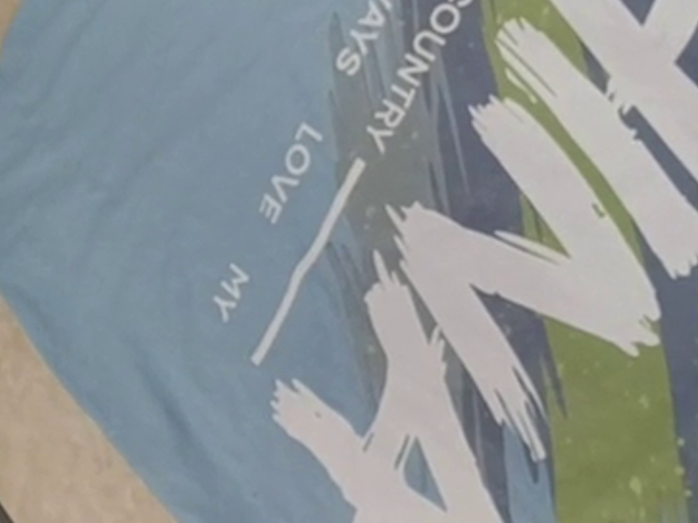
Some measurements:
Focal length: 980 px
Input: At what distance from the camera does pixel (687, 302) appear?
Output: 30.5 cm.
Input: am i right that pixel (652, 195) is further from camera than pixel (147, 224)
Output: No.
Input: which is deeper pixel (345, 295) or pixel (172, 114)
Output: Pixel (172, 114).
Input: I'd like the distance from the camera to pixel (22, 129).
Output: 52.7 cm.
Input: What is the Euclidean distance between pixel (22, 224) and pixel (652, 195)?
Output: 34.2 cm.
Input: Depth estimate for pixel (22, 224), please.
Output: 51.8 cm.
